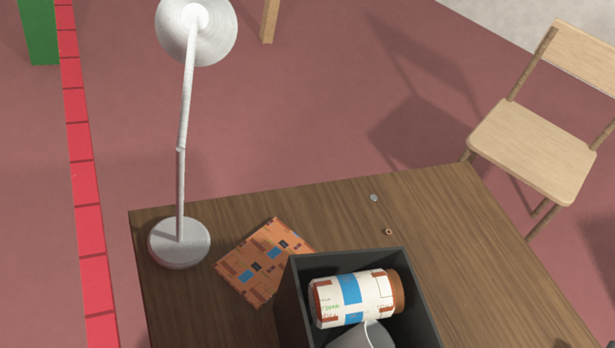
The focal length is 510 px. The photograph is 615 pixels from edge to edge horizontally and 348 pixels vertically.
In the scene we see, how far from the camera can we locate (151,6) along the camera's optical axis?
290.5cm

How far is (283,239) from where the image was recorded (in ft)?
3.32

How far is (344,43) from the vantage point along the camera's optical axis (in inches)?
120.73

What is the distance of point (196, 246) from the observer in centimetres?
95.0

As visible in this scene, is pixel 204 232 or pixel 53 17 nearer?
pixel 204 232

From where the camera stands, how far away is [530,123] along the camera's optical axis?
210.6 cm

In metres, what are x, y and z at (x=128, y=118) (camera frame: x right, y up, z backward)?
(-0.801, 0.249, -2.289)

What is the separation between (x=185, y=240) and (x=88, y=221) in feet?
1.73

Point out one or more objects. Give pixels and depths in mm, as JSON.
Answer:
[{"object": "jar", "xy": [355, 297], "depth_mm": 746}]

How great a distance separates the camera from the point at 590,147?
6.780ft

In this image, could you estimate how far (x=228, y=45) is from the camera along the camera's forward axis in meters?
0.85

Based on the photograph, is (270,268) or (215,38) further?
(270,268)

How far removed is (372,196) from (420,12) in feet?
8.93

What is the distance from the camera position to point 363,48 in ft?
10.07

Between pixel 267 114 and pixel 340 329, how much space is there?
1701 millimetres

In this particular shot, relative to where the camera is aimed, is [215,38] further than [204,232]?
No

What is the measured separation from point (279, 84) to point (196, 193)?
0.86 m

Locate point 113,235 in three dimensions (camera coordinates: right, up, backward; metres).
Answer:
(-0.714, -0.228, -1.881)
